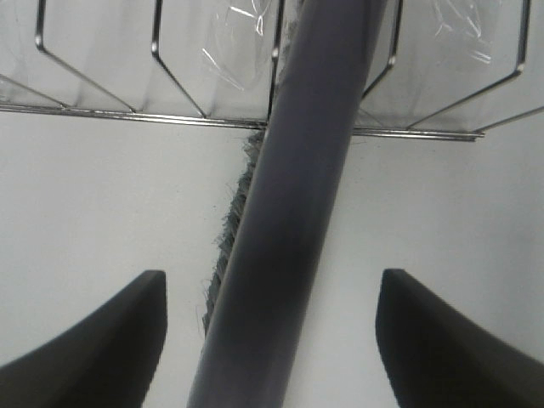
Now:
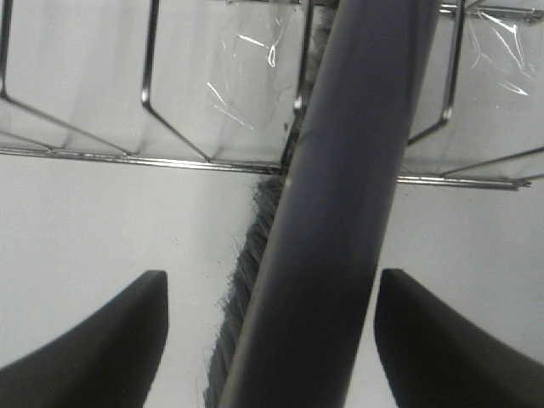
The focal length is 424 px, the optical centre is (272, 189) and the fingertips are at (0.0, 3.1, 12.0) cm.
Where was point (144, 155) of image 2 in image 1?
[147, 112]
